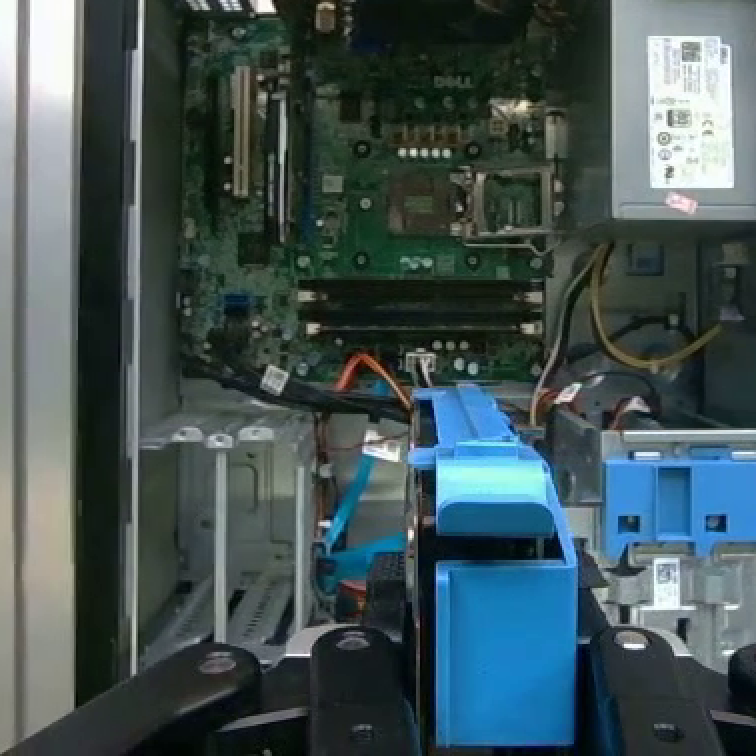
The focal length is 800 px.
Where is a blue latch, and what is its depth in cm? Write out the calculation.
Location: (707, 501)
Opposite edges: (686, 459), (688, 543)
Size in pixels = sqrt((688 - 686)^2 + (543 - 459)^2) = 84 px
Physical size: about 4.1 cm
Distance from the camera = focal length * physical size / size in pixels = 800 * 4.1 / 84 = 39.0 cm
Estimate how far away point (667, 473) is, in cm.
38.6
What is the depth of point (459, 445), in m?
0.142
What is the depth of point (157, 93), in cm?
48.0
